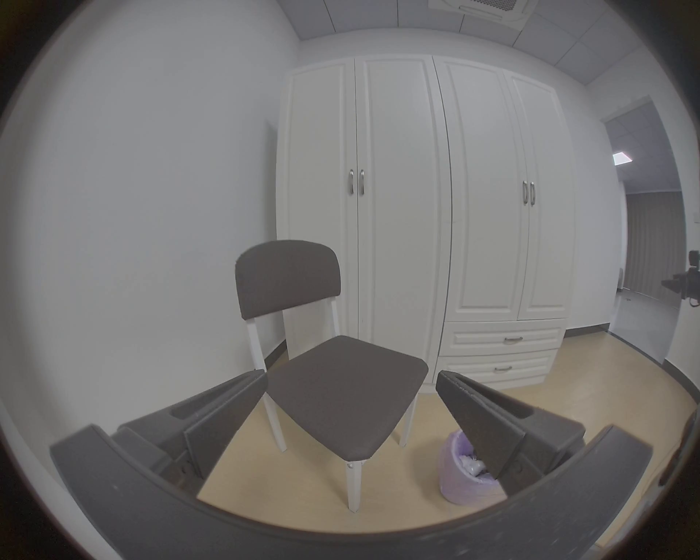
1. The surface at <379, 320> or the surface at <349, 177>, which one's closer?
The surface at <349, 177> sits closer.
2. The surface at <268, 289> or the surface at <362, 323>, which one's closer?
The surface at <268, 289> sits closer.
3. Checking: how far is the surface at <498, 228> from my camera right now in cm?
Maybe 67.5cm.
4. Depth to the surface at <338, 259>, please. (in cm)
Approximately 83.4cm.
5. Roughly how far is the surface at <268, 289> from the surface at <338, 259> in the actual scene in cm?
approx 40.1cm
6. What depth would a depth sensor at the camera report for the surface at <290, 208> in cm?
Close to 82.7cm.
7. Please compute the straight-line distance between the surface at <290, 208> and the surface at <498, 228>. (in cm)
Around 94.6cm, point to point.
